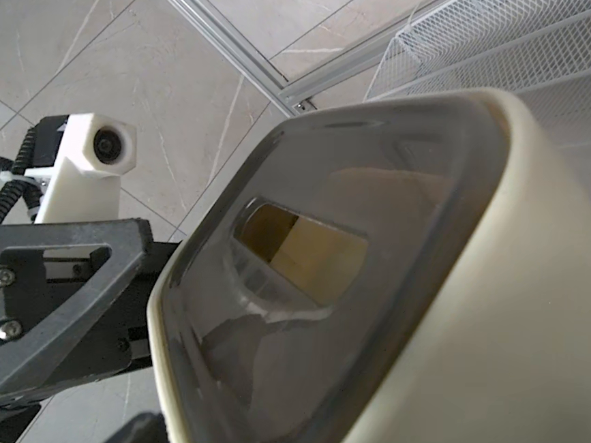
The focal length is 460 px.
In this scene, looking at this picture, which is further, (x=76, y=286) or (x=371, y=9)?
(x=371, y=9)

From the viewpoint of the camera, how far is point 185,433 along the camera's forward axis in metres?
0.13

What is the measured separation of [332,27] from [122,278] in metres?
0.53

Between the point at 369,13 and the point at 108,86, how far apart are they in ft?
1.35

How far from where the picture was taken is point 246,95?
83.5cm

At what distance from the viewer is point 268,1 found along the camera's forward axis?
683 mm

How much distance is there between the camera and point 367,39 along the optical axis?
2.000 feet

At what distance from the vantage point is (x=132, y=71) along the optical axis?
2.501 ft

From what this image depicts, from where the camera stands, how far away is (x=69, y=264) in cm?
22.0

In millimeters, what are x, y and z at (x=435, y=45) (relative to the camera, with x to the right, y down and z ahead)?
(163, -193, 501)

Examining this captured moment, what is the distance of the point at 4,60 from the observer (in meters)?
0.70

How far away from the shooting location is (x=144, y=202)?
0.77 m

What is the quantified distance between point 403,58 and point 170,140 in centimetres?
41.4

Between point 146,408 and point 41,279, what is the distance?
0.61 meters

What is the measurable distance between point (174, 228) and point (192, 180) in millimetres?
77

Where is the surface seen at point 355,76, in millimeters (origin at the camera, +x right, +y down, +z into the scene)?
(94, -209, 690)

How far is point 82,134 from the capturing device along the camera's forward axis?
28.0 centimetres

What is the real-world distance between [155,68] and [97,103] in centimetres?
9.7

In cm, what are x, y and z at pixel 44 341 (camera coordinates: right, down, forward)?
(-9.1, 4.1, 20.5)
